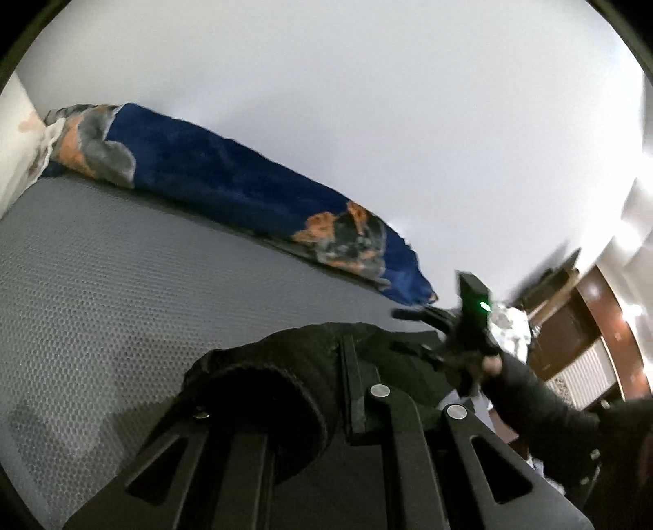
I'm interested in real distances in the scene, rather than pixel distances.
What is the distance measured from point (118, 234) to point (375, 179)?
1.450 ft

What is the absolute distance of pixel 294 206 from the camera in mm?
353

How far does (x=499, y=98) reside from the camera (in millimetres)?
359

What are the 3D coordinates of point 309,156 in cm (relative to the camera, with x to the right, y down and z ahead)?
(-3.0, -20.1, 39.4)

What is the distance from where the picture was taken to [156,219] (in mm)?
256

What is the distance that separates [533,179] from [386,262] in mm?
634

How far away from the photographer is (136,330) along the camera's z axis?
0.562ft

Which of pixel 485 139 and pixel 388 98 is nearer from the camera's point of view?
pixel 388 98

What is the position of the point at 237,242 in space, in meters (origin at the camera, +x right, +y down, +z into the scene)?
(-0.131, -0.046, 0.345)

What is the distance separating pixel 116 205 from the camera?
0.215 meters

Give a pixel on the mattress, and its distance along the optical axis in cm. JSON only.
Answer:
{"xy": [123, 285], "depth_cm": 18.2}

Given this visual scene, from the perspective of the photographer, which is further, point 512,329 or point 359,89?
point 512,329

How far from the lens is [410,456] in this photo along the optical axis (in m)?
0.049

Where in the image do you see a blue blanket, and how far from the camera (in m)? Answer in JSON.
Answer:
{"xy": [229, 179], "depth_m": 0.284}

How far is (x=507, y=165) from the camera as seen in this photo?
51.6cm

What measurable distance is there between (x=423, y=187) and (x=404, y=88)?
236 mm

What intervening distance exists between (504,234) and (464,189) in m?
0.391

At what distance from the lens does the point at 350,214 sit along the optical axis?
429mm

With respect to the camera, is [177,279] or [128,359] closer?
[128,359]

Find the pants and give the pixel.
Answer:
[286,367]
